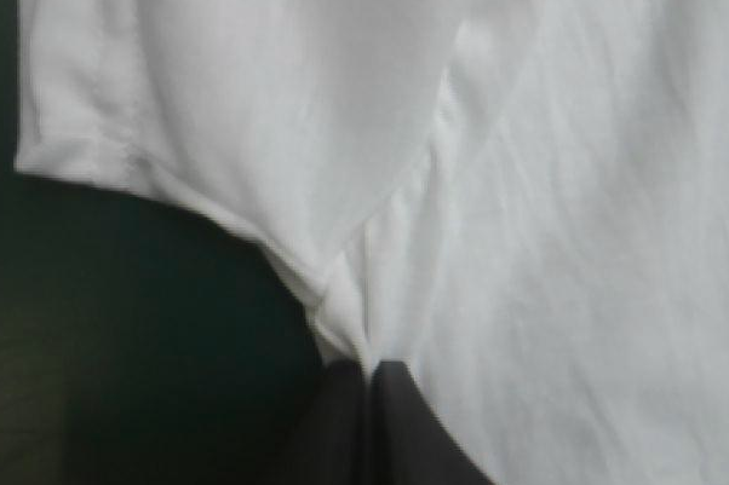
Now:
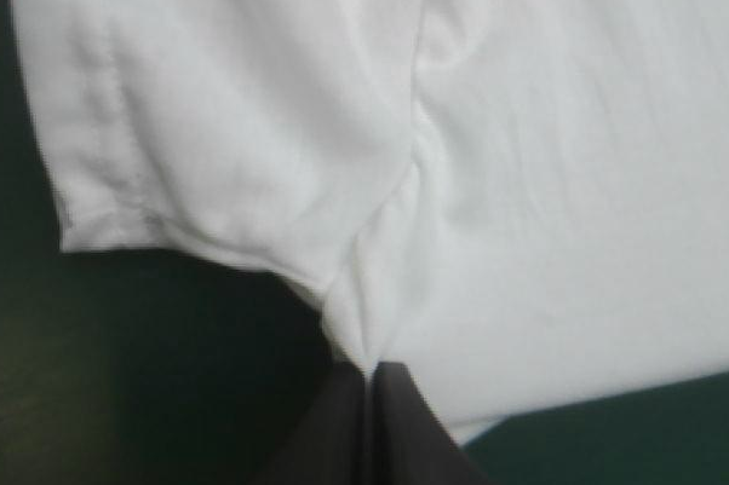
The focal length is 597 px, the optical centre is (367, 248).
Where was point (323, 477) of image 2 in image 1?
on the gripper
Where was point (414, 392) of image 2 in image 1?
on the gripper
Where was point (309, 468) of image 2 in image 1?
on the gripper
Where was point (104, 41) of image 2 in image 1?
out of view
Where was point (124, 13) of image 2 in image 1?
out of view
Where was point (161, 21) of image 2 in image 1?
out of view
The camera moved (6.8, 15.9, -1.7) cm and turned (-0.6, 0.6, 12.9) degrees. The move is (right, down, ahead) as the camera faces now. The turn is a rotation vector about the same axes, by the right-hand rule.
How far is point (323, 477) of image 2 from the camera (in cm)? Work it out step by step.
Match in image 1: it moves with the camera, so can't triangulate
Depth ≈ 7.7 cm
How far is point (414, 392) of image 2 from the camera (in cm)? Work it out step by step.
Match in image 1: it moves with the camera, so can't triangulate
Depth ≈ 10.2 cm
